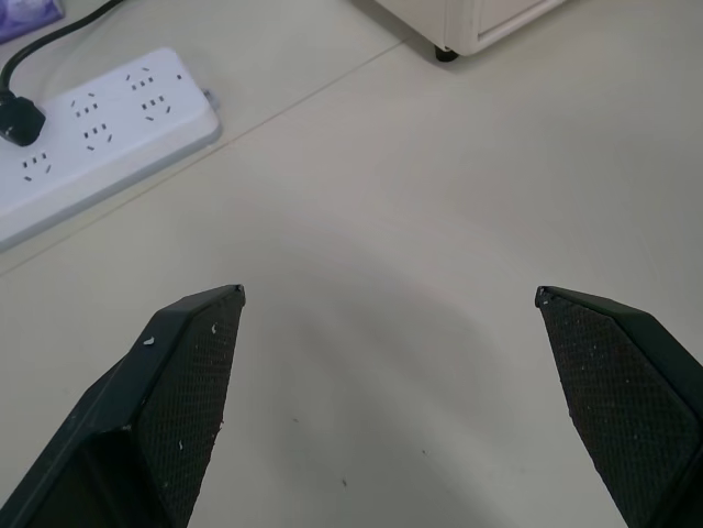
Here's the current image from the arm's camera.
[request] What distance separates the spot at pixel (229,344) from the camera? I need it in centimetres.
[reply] About 9.2 cm.
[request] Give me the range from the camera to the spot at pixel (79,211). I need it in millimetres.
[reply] About 287 mm.
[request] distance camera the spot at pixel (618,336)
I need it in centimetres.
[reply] About 7.2 cm.
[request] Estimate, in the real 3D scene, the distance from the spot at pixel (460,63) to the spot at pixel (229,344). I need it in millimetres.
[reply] About 282 mm.
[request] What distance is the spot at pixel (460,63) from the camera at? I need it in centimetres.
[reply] About 30.1 cm.
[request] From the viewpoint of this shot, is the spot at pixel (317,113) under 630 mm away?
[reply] Yes.
